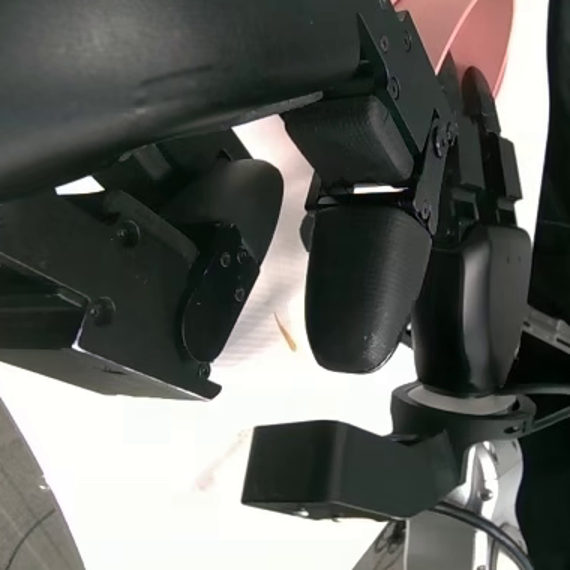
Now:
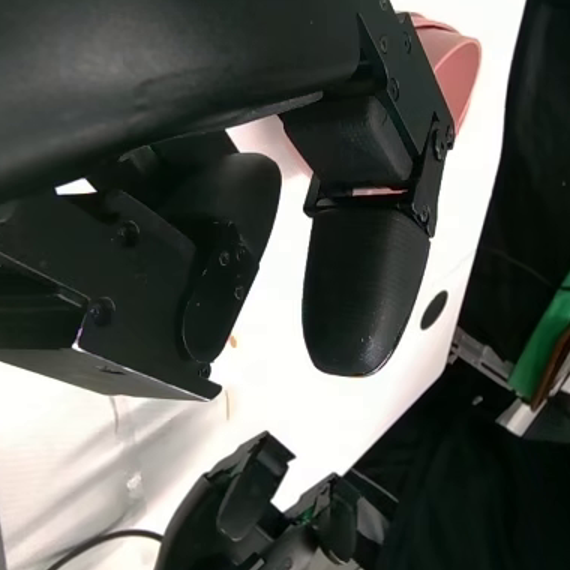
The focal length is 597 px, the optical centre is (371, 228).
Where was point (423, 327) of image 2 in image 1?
hidden
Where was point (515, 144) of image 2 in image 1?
[562, 106]
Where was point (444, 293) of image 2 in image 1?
hidden
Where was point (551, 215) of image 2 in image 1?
out of view
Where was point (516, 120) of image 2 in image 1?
[560, 80]
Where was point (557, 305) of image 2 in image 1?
out of view
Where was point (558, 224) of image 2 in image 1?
out of view
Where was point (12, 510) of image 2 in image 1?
[91, 544]
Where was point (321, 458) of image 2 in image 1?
hidden
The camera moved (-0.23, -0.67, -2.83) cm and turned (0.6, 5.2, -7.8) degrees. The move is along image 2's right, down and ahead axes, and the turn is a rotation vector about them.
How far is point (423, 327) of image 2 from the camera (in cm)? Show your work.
In image 1: hidden, so can't triangulate
Depth by eye ~ 76.5 cm
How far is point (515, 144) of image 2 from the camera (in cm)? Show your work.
In image 1: (562, 106)
Lens distortion: small
Without the rotation = (562, 106) rotated by (-0.6, -5.2, 7.8) degrees = (517, 138)
Disparity in y = 138 - 144 = -6 px, too small to triangulate
Depth by eye ~ 102.2 cm
